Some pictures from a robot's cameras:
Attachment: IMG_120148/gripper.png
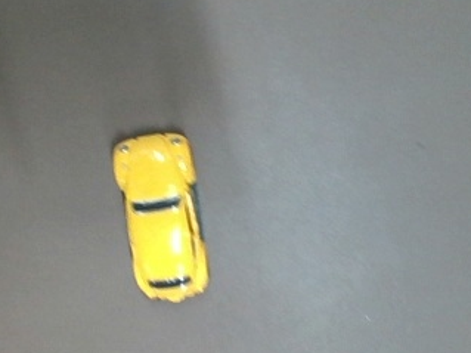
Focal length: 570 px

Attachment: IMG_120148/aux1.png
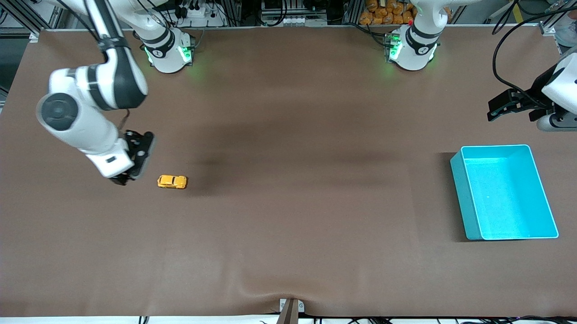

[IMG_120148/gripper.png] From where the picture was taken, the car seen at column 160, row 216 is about 321 mm away.
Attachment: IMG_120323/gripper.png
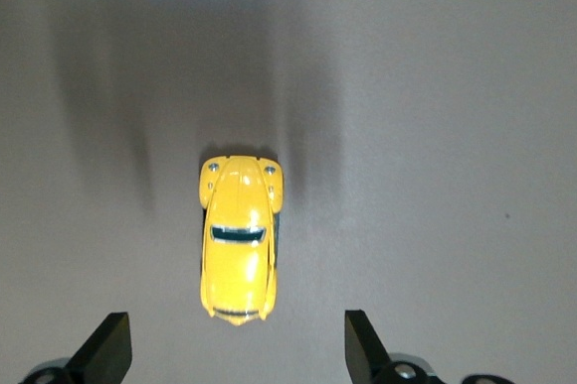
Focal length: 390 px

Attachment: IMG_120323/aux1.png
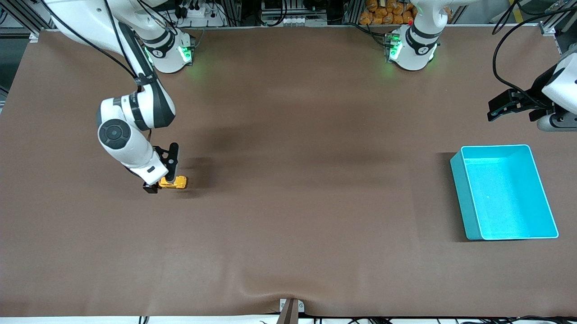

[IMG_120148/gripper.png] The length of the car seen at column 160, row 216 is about 103 mm.
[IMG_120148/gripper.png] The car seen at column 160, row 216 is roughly 41 mm across.
